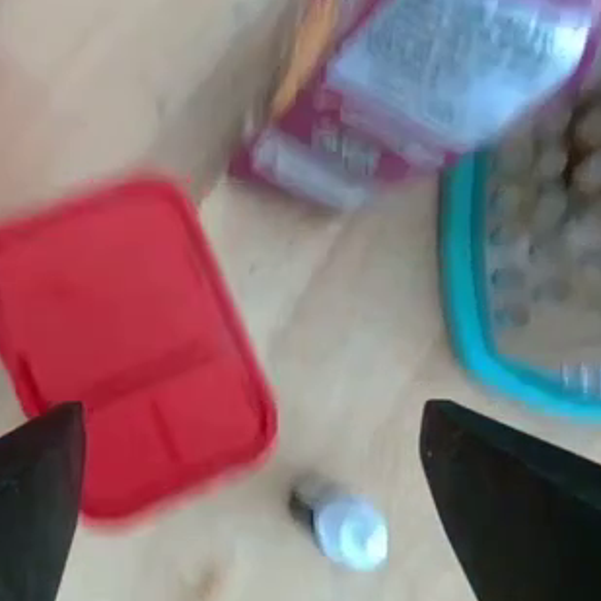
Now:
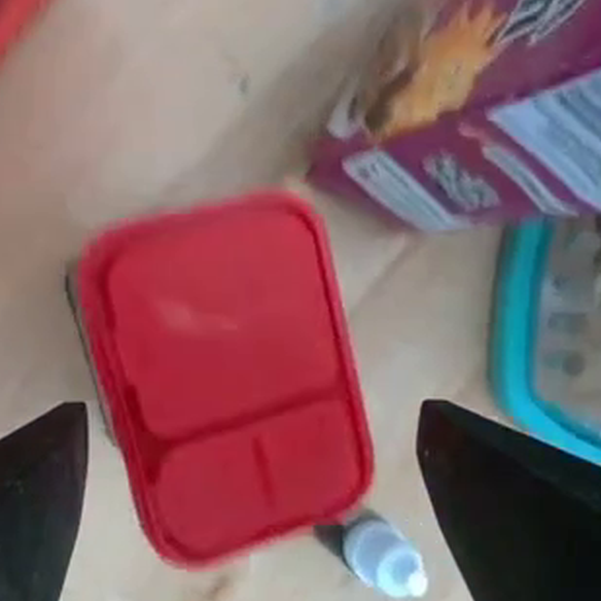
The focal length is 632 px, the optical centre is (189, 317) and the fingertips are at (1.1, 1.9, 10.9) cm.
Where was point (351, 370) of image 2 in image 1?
[239, 323]
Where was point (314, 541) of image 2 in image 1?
[285, 521]
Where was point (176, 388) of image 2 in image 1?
[66, 354]
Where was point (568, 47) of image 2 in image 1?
out of view
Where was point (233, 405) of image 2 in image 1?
[120, 363]
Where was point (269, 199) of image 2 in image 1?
[137, 184]
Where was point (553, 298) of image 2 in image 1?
[491, 255]
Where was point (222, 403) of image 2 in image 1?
[113, 365]
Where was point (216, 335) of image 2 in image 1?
[97, 302]
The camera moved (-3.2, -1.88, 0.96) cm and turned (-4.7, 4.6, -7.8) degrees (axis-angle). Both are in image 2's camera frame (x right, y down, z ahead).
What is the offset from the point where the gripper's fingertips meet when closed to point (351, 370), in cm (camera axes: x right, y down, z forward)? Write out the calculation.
Same point in image 1: (239, 323)
Lens distortion: small
Corrected for the turn = (239, 323) rotated by (4.7, -4.6, 7.8) degrees = (191, 275)
Shift in x = 191 - 351 = -160 px
Pixels from centre = 191 - 189 = 2 px
Depth = (focal length * move right - pixels from centre * move ahead) / shift = (632 * (-3.2) - 2 * 0.96) / (-160) = (-2022.4 - 1.92) / (-160) = -2024.32 / (-160) = 12.7 cm
Right of the camera = (x - centre x) * depth / focal length = (351 - 189) * 12.7 / 632 = 3.3 cm
Down from the camera = (y - centre y) * depth / focal length = (370 - 317) * 12.7 / 632 = 1.1 cm
Offset = (right, down, depth) - fingertips = (3.3, 1.1, 12.7) - (1.1, 1.9, 10.9) = (2.2, -0.8, 1.8) cm
Is that point where the fingertips would close? no
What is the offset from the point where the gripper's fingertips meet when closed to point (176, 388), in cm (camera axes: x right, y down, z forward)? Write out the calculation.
Same point in image 1: (66, 354)
Lens distortion: small
Corrected for the turn = (66, 354) rotated by (4.7, -4.6, 7.8) degrees = (12, 282)
Shift in x = 12 - 176 = -164 px
Pixels from centre = 12 - 189 = -177 px
Depth = (focal length * move right - pixels from centre * move ahead) / shift = (632 * (-3.2) - (-177) * 0.96) / (-164) = (-2022.4 - (-169.92)) / (-164) = -1852.48 / (-164) = 11.3 cm
Right of the camera = (x - centre x) * depth / focal length = (176 - 189) * 11.3 / 632 = -0.2 cm
Down from the camera = (y - centre y) * depth / focal length = (388 - 317) * 11.3 / 632 = 1.3 cm
Offset = (right, down, depth) - fingertips = (-0.2, 1.3, 11.3) - (1.1, 1.9, 10.9) = (-1.3, -0.6, 0.4) cm
Is that point where the fingertips would close? maybe
